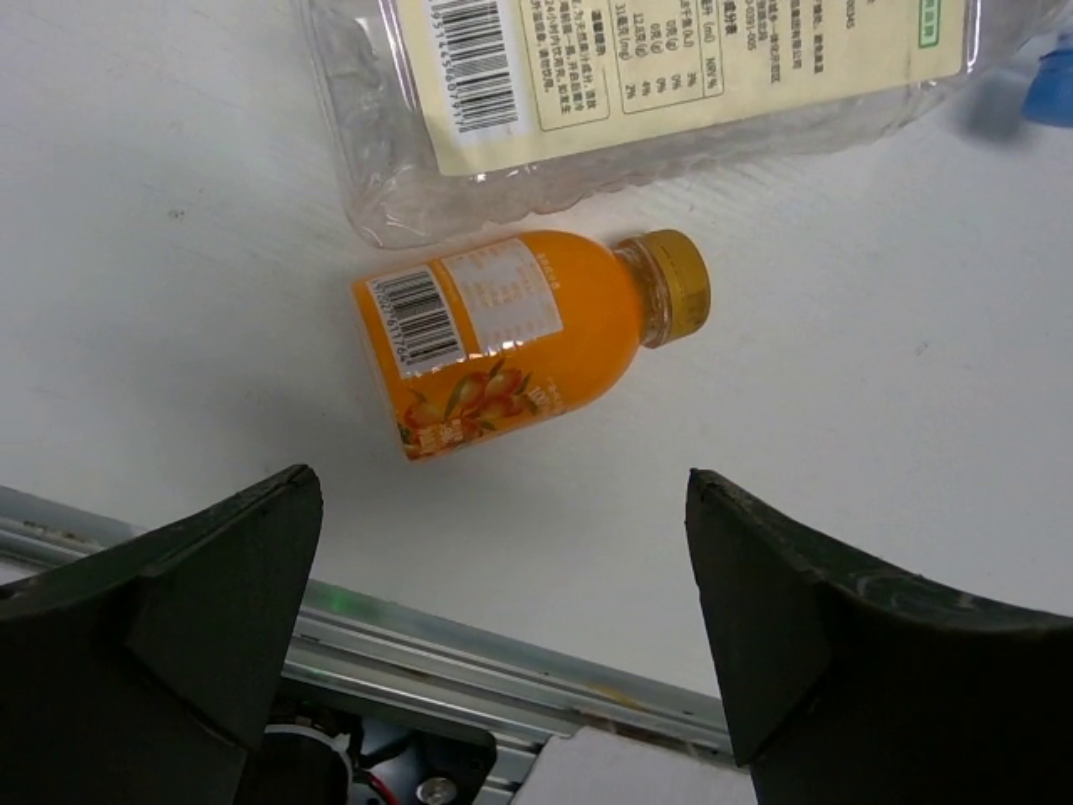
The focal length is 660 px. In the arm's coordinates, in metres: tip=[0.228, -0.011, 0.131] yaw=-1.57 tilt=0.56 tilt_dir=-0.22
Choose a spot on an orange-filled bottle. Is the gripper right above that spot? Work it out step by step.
Orange-filled bottle: at (520, 344)
Going straight down, the gripper lands at: (484, 409)
Error right in the image ≈ 0.011 m
Error up in the image ≈ 0.019 m
Image right, in the arm's axes = (cos(yaw), sin(yaw)) = (cos(-1.57), sin(-1.57)) = (0.001, -1.000)
Image up, in the arm's axes = (-sin(yaw), cos(yaw)) = (1.000, 0.001)
Move = error right × image right + error up × image up = 0.011 × (0.001, -1.000) + 0.019 × (1.000, 0.001) = (0.019, -0.011) m
Target = tip + move = (0.228, -0.011) + (0.019, -0.011) = (0.247, -0.022) m
Length of the move = √(0.019² + (-0.011)²) = 0.022 m
Lined up (within 0.02 m)? 0.022 ≥ 0.02, so no
